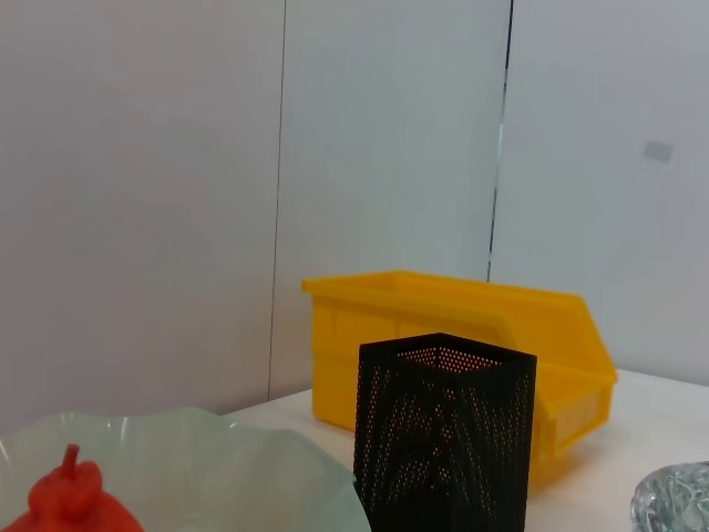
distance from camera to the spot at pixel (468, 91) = 823 mm
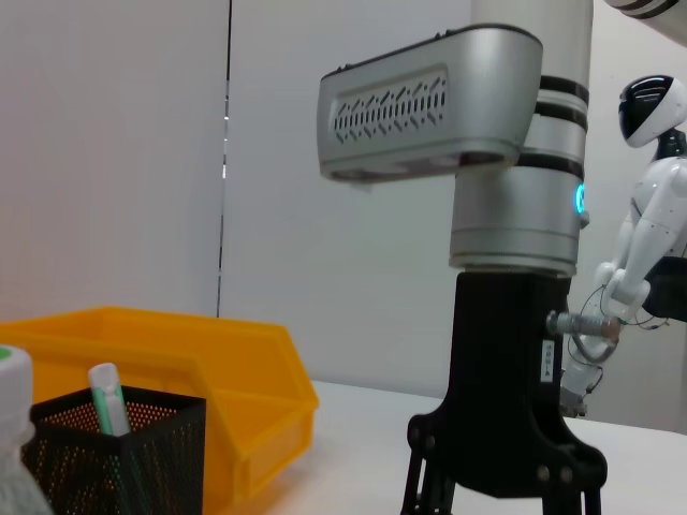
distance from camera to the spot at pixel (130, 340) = 571 mm
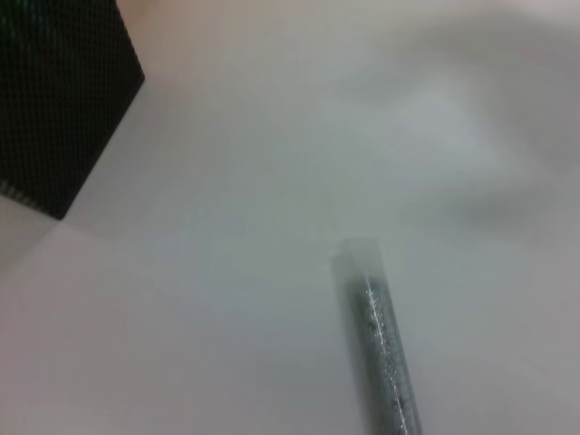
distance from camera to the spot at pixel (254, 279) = 211 mm
